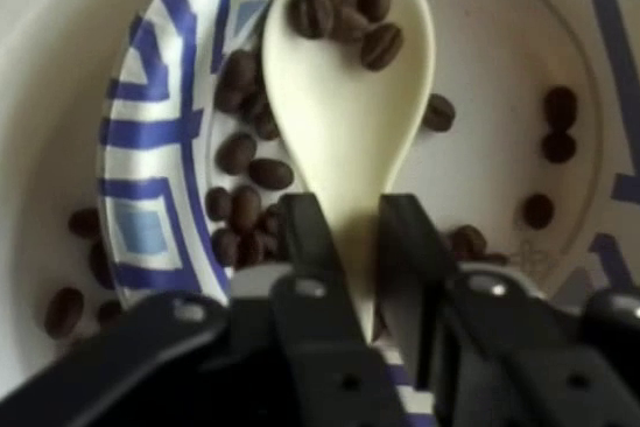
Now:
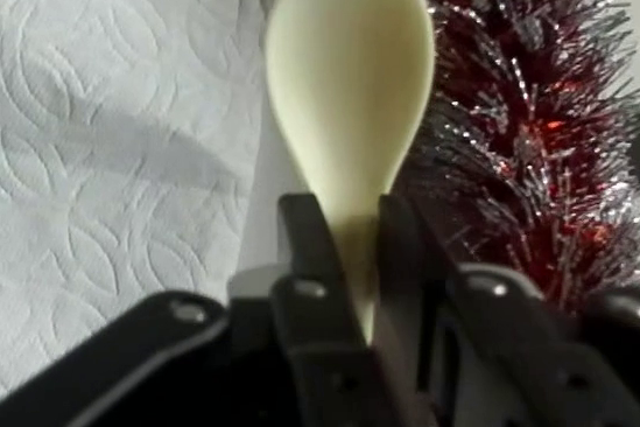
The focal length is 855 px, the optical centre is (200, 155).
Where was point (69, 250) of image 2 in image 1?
out of view
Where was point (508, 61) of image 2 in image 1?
out of view
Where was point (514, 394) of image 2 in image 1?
on the gripper
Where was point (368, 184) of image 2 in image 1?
moved
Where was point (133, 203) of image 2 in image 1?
out of view
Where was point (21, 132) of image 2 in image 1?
out of view
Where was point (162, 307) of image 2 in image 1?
on the gripper
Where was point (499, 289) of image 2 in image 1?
on the gripper
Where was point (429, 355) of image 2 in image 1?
on the gripper
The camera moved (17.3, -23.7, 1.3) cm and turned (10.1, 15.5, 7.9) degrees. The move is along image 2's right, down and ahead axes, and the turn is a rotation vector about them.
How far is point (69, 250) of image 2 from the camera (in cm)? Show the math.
Same point in image 1: out of view, so can't triangulate
Depth by eye ~ 27.5 cm
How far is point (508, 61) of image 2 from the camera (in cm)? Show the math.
Same point in image 1: out of view, so can't triangulate
Depth by eye ~ 29.5 cm
